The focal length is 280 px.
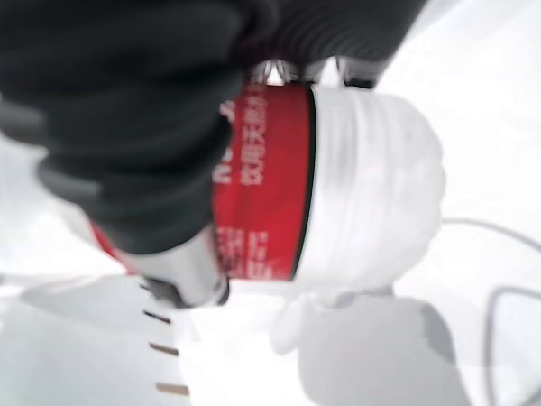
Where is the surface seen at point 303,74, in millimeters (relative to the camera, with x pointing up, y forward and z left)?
(39, 92, -10)

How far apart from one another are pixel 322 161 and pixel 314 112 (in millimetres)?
15

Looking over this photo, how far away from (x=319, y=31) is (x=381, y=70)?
0.032 meters

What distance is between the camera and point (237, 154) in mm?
79

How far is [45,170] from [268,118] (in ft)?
0.181

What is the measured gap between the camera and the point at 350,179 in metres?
0.082

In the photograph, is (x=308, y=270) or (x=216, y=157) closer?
(x=216, y=157)

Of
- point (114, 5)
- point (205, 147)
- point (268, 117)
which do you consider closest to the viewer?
point (114, 5)

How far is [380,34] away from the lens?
0.074 m

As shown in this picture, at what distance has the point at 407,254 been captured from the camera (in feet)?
0.298

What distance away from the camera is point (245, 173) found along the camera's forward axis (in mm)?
79

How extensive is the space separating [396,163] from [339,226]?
24 mm

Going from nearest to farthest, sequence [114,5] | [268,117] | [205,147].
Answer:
[114,5], [205,147], [268,117]

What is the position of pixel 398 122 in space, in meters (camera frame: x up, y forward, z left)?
(0.023, 0.088, -0.037)

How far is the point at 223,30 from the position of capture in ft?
0.163

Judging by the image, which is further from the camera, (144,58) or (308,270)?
(308,270)

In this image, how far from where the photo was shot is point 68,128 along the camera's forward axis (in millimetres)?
47

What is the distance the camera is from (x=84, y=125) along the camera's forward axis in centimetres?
4.7

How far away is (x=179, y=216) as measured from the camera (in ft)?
0.210

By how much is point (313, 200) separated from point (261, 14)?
4.5 centimetres

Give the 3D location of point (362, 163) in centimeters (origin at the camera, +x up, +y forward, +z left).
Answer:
(1.1, 8.2, -2.6)

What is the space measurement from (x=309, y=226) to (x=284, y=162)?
0.064 feet

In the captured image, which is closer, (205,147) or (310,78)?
(205,147)
